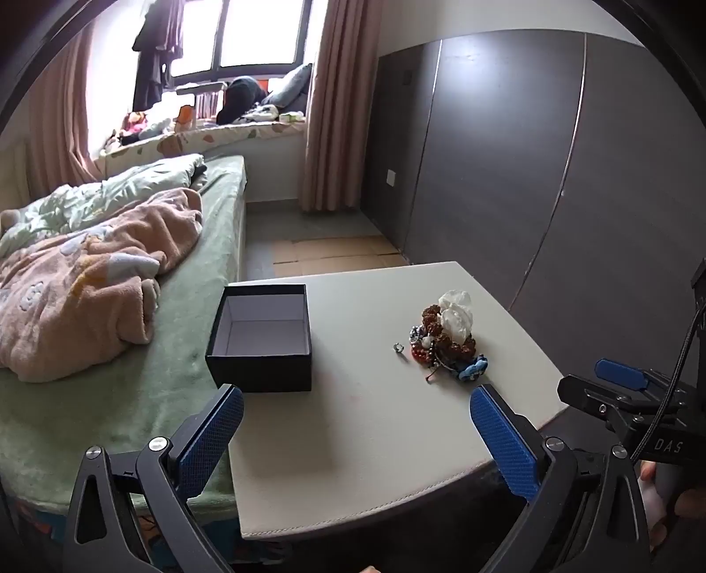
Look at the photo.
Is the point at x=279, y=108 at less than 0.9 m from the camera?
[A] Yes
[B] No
[B] No
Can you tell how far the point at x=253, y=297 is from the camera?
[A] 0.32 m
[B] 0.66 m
[A] 0.32 m
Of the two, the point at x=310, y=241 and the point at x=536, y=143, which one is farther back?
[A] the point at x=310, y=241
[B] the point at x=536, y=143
[A] the point at x=310, y=241
